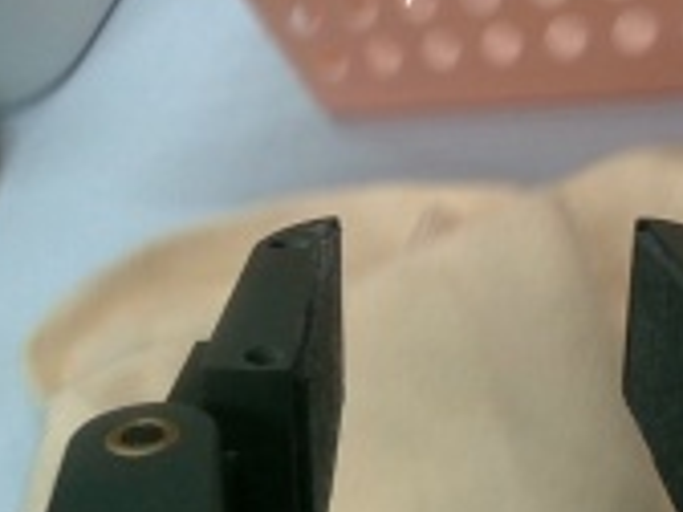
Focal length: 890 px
**how far away is the sock at (473,449) from the camera in this shot
(Unit: cm)**
15.1 cm

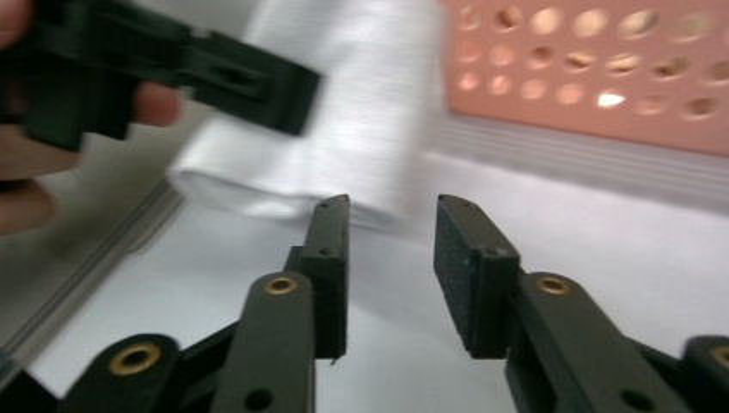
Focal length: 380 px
**how far away is the cloth at (344,129) from the camera in this shot
(Unit: cm)**
13.6 cm

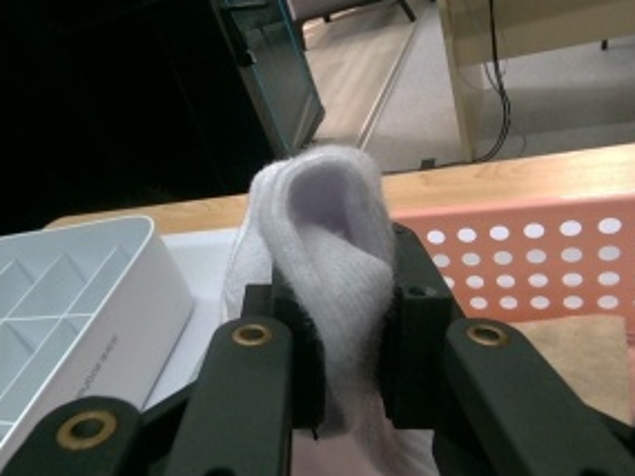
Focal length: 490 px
**how far away is the white cloth sock at (333,290) from the camera in this shot
(Unit: cm)**
8.0 cm

